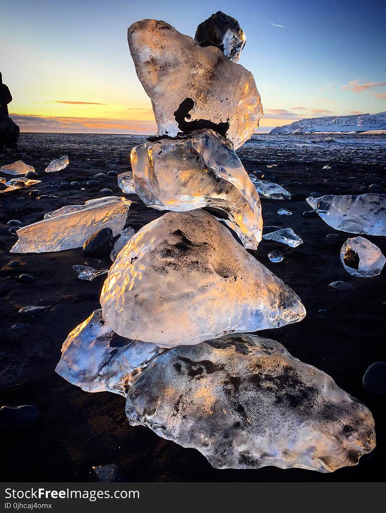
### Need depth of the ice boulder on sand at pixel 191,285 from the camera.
The z-distance from the camera to the ice boulder on sand at pixel 191,285 is 60.9 centimetres.

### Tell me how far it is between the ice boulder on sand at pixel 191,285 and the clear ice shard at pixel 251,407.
The distance of the ice boulder on sand at pixel 191,285 from the clear ice shard at pixel 251,407 is about 20.8 centimetres.

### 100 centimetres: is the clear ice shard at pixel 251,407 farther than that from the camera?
Nope

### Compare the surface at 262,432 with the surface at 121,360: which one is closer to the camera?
Looking at the surface at 262,432 and the surface at 121,360, what sits nearer the lens is the surface at 262,432.

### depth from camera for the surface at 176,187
Along the camera's viewing axis, the surface at 176,187 is 58.6 centimetres out.

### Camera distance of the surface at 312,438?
The range from the camera to the surface at 312,438 is 51.1 centimetres.

